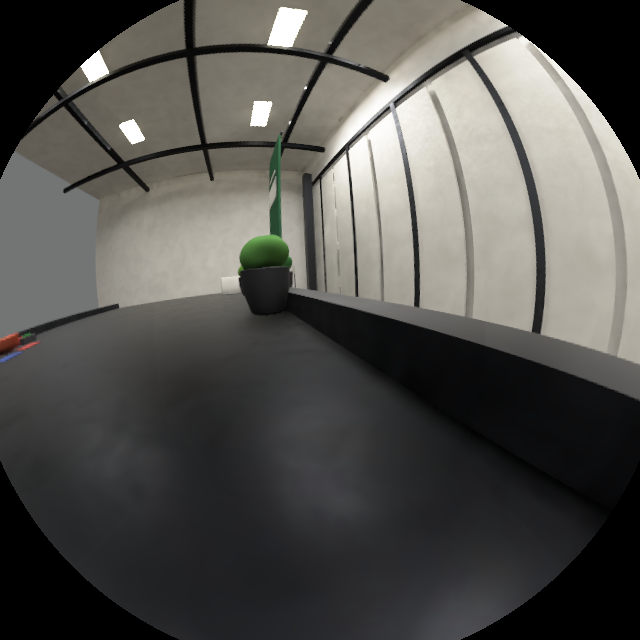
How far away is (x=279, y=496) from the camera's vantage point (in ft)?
0.212

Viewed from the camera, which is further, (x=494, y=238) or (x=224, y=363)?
(x=494, y=238)

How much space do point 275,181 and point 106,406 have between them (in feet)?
9.469

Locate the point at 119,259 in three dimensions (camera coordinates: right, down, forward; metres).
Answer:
(-5.693, -1.718, 3.866)

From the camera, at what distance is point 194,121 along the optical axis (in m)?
2.179

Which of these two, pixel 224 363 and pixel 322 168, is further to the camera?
pixel 322 168

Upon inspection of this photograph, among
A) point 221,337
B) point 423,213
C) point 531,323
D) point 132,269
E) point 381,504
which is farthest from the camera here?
point 132,269

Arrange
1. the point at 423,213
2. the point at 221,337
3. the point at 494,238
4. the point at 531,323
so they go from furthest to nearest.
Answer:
the point at 423,213, the point at 494,238, the point at 531,323, the point at 221,337

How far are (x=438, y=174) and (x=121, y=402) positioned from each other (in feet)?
8.037

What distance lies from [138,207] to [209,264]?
304.1 cm

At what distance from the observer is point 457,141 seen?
3.748ft

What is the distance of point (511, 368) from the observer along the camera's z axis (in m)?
0.068

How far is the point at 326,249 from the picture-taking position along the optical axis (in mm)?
4362

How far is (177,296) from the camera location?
15.665ft

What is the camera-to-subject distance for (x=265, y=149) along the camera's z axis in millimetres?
3835

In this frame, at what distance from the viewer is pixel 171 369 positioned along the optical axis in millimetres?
187

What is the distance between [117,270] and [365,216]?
653.4 centimetres

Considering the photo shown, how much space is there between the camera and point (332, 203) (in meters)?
3.770

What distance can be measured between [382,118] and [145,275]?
20.972ft

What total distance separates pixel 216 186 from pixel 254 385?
644.3 cm

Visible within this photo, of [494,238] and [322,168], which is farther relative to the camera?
[322,168]

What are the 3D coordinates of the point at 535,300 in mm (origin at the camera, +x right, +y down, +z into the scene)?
(1528, -138, 927)

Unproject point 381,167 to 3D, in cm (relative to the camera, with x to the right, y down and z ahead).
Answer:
(83.0, -205.9, 224.1)
